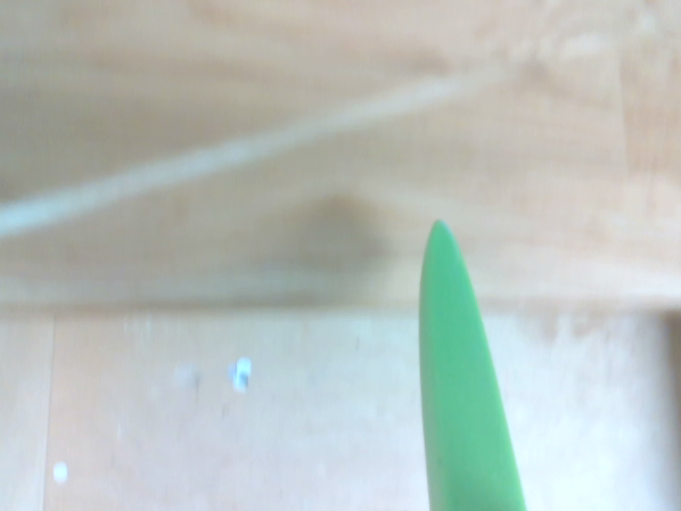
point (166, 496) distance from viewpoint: 41cm
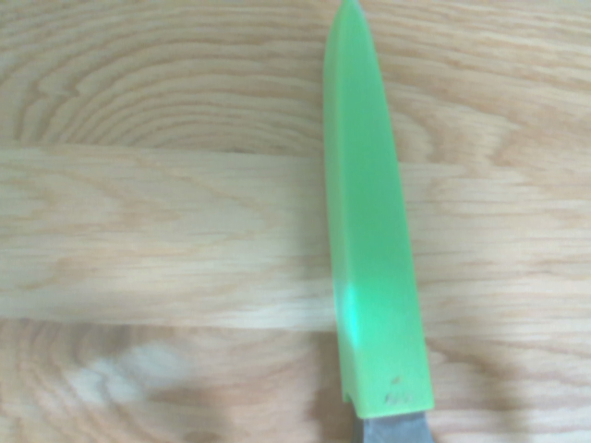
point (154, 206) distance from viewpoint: 17cm
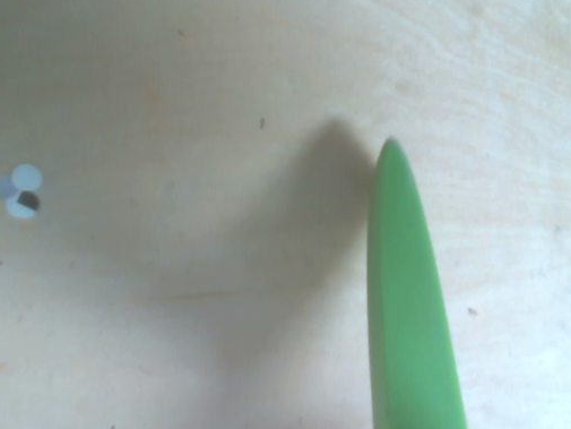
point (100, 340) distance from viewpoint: 21cm
